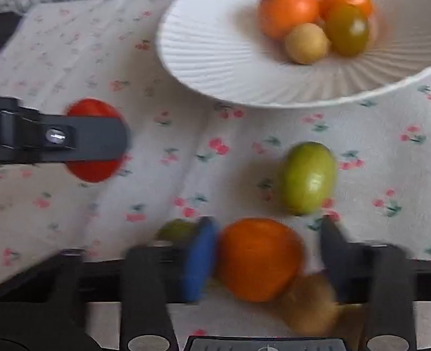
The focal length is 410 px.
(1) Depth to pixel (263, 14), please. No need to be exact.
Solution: 25 centimetres
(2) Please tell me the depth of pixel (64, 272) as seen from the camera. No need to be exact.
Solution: 8 centimetres
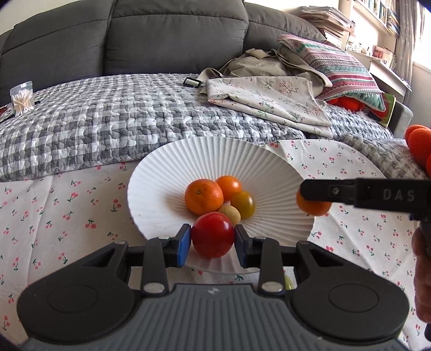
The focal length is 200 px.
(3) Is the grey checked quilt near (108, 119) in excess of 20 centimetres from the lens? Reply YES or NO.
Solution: YES
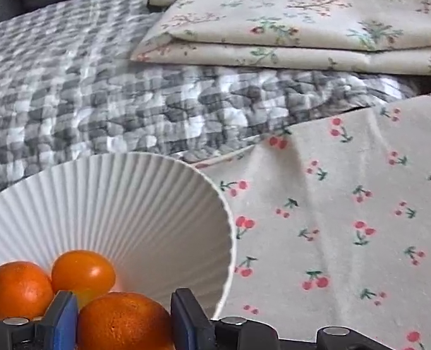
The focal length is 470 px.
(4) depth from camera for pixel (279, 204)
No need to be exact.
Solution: 30 centimetres
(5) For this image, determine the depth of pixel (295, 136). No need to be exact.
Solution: 31 centimetres
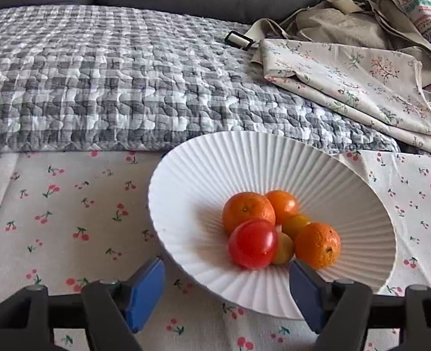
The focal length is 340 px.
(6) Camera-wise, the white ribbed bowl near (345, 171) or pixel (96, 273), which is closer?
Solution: pixel (96, 273)
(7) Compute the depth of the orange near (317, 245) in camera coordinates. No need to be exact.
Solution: 24 centimetres
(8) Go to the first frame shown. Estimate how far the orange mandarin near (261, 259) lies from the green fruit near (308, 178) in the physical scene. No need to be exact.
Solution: 6 centimetres
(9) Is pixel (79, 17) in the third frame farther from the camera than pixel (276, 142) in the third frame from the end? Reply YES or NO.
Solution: YES
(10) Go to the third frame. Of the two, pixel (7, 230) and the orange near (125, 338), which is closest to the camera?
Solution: the orange near (125, 338)
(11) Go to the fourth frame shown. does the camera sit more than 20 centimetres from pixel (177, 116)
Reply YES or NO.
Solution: YES
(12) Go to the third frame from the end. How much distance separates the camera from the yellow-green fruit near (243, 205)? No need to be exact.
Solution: 22 centimetres
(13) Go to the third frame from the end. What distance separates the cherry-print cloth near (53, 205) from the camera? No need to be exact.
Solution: 21 centimetres
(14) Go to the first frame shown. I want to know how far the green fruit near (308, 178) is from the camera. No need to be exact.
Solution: 18 centimetres
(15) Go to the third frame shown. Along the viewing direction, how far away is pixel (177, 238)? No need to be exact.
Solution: 26 centimetres
